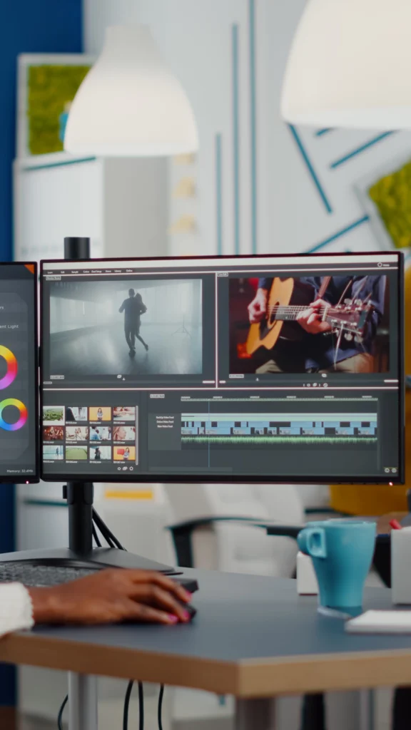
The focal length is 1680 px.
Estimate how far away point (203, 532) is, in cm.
396.3
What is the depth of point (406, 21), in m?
2.789
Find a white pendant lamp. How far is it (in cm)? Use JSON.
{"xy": [130, 103], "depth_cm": 368.4}
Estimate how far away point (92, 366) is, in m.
2.483
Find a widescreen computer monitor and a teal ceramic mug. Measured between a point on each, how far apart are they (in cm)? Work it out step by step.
Widescreen computer monitor: pixel (222, 368), depth ≈ 243.6 cm
Teal ceramic mug: pixel (340, 559), depth ≈ 214.0 cm
Gap in the image plane ≈ 28.4 cm
Depth gap = 243.6 - 214.0 = 29.6 cm
Distance = √(gap in the image plane² + depth gap²) = √(28.4² + 29.6²) = 41.0 cm
